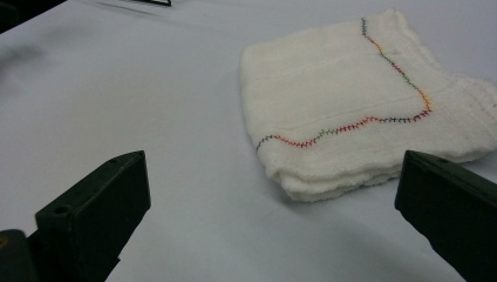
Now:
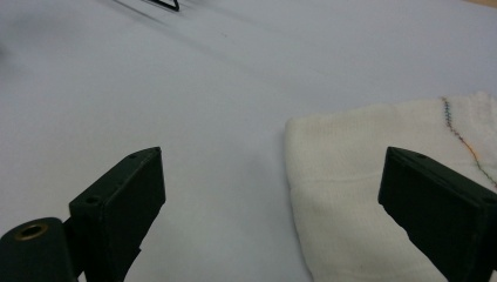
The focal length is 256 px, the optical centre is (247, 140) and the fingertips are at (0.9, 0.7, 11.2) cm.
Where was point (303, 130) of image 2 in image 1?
[251, 53]
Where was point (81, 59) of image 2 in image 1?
[96, 47]
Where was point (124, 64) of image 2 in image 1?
[128, 45]
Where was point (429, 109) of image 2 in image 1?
[350, 27]
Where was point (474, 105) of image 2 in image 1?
[384, 18]
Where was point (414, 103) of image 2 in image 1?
[338, 25]
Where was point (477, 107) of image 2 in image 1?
[386, 19]
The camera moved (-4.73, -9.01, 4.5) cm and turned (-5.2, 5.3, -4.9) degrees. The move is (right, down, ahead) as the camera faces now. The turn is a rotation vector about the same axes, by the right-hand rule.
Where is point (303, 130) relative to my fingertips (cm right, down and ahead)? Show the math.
Match in image 1: (251, 53)
Lens distortion: small
Without the rotation = (251, 53) rotated by (5.2, -5.3, 4.9) degrees = (236, 26)
Disparity in y = 26 − 130 = -104 px
Pixels from centre = 26 − 140 = -114 px
Depth = (focal length × move down − pixels from centre × move ahead) / disparity = (256 × (-9.01) − (-114) × 4.5) / (-104) = (-2306.56 − (-513)) / (-104) = -1793.56 / (-104) = 17.2 cm
Right of the camera = (x − centre x) × depth / focal length = (303 − 247) × 17.2 / 256 = 3.8 cm
Down from the camera = (y − centre y) × depth / focal length = (130 − 140) × 17.2 / 256 = -0.7 cm
From the fingertips = (right, down, depth) − fingertips = (3.8, -0.7, 17.2) − (0.9, 0.7, 11.2) = (2.9, -1.4, 6.0) cm
Between the fingers? no
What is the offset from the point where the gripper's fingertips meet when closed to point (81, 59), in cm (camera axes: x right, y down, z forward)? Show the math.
Match in image 1: (96, 47)
Lens distortion: small
Without the rotation = (96, 47) rotated by (5.2, -5.3, 4.9) degrees = (65, -2)
Disparity in y = -2 − 59 = -61 px
Pixels from centre = -2 − 140 = -142 px
Depth = (focal length × move down − pixels from centre × move ahead) / disparity = (256 × (-9.01) − (-142) × 4.5) / (-61) = (-2306.56 − (-639)) / (-61) = -1667.56 / (-61) = 27.3 cm
Right of the camera ≈ -17.9 cm
Down from the camera ≈ -8.8 cm
From the fingertips = (right, down, depth) − fingertips = (-17.9, -8.8, 27.3) − (0.9, 0.7, 11.2) = (-18.8, -9.5, 16.1) cm
Between the fingers? no
